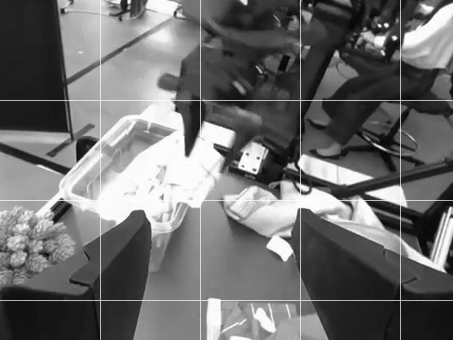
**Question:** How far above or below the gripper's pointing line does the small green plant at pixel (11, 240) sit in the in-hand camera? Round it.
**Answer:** 14 cm down

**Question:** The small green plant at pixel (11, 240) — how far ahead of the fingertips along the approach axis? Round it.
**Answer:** approximately 22 cm

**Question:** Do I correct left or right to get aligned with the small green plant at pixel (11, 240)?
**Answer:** left

